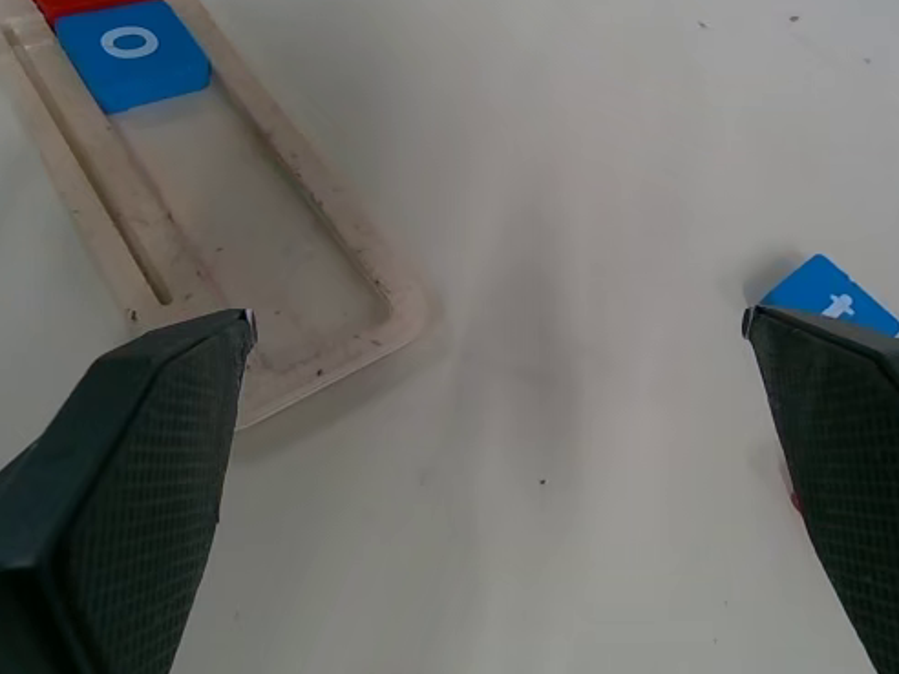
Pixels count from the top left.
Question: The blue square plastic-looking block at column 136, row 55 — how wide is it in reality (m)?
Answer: It's about 0.031 meters across.

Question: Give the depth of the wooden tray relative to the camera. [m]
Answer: That's 0.180 meters.

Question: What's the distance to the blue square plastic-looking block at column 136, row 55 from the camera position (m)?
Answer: 0.190 meters.

